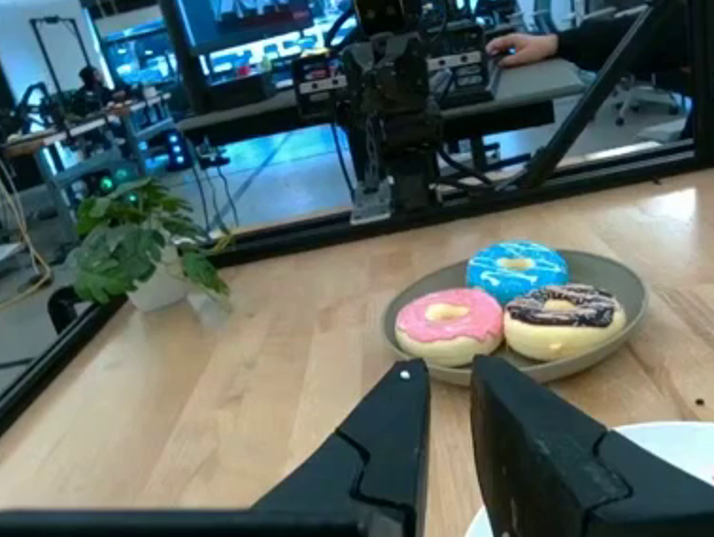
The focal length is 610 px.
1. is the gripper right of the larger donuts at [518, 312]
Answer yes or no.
No.
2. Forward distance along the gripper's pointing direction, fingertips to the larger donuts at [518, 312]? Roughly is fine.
11 inches.
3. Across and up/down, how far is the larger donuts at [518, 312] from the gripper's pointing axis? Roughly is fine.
Right: 3 inches, down: 5 inches.
